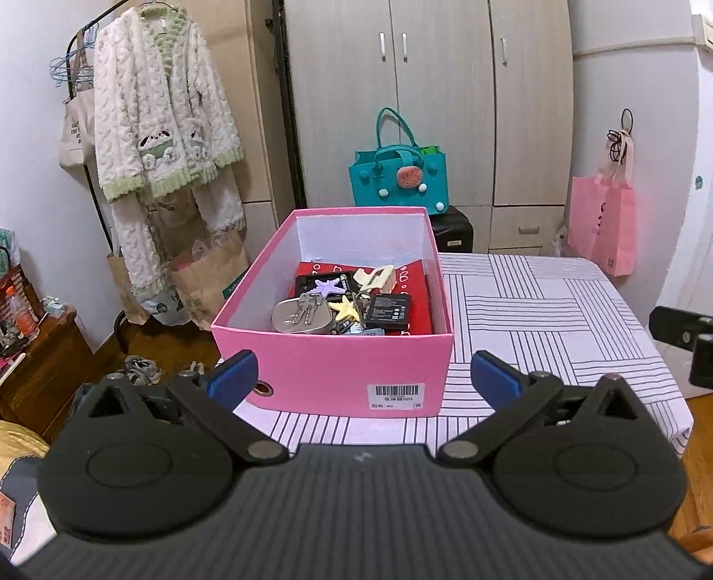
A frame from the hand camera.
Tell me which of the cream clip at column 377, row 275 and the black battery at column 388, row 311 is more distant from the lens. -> That's the cream clip.
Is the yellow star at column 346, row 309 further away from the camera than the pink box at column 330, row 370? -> Yes
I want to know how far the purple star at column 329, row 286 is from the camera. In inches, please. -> About 18.1in from the camera.
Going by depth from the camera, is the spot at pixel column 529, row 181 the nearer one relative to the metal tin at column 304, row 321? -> No
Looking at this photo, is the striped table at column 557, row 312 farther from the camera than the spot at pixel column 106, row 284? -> No
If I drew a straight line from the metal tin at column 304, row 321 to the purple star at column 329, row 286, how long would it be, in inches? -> Close to 3.4in.
